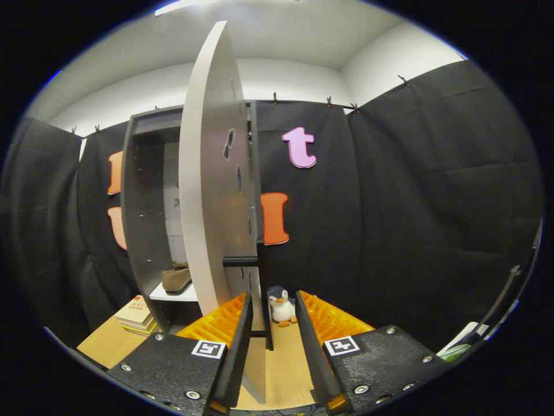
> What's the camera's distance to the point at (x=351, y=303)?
32.7 inches
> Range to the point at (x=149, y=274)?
17.5 inches
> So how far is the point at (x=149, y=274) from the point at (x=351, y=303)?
37.2 inches
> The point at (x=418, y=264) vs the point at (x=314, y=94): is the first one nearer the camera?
Yes
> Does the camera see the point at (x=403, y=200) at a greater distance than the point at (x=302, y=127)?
No
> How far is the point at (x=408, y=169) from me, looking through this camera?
24.6 inches
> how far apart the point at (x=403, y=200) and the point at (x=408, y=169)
5.9 inches
